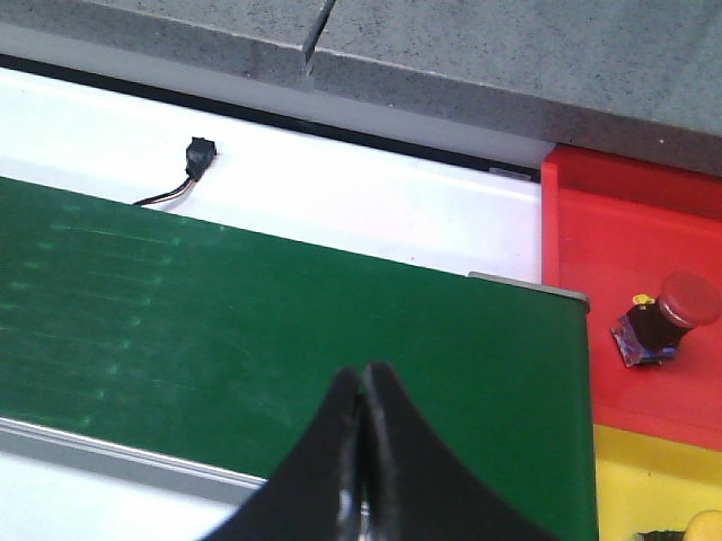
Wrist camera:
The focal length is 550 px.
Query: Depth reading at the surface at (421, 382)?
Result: about 12.3 inches
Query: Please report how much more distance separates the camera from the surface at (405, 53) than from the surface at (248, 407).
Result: about 6.2 inches
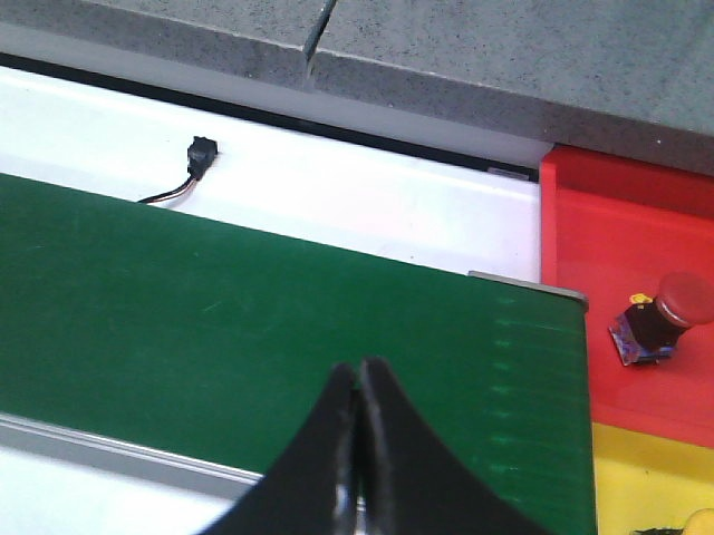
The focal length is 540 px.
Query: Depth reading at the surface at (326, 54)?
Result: about 17.6 inches
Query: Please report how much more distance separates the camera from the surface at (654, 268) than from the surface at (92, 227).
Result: about 4.3 inches
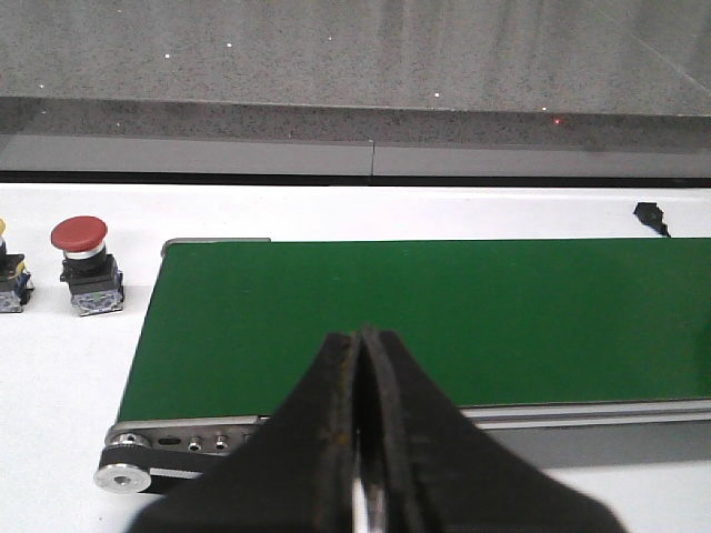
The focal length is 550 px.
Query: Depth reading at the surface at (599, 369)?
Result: about 13.4 inches
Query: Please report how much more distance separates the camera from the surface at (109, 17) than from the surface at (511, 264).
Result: about 11.4 inches
